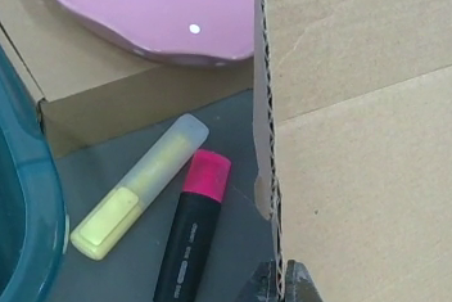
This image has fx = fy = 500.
If the left half of the photo were blacked out, could you still see the yellow highlighter @ [138, 204]?
no
If both were identical tools, which would look smaller to this wrist camera, the pink marker @ [193, 230] or the raised lid panel @ [439, 198]?
the pink marker
Pulled directly away from the camera, would the raised lid panel @ [439, 198] lead the way ahead of the yellow highlighter @ [138, 204]?
no
If sunlight bounced off a mirror at the raised lid panel @ [439, 198] and landed on the yellow highlighter @ [138, 204], which way in the frame would the reflected light travel, right or left?
left
For a vector drawn from the pink marker @ [193, 230] to the raised lid panel @ [439, 198] in image coordinates, does its horizontal component point left or right?
right
